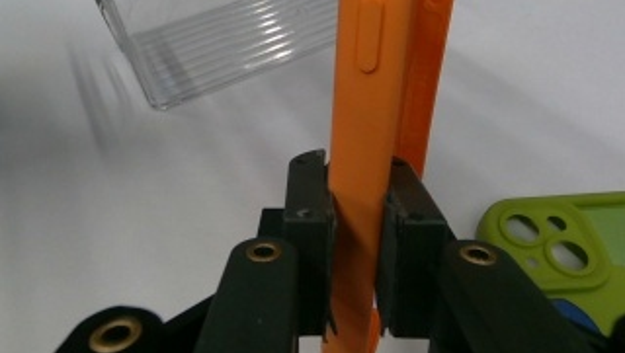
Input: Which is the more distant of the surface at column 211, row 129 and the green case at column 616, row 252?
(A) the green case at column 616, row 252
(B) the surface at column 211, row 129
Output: B
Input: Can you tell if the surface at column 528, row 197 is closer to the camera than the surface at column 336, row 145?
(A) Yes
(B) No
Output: B
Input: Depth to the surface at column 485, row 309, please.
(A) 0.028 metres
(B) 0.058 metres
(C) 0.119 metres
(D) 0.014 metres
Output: B
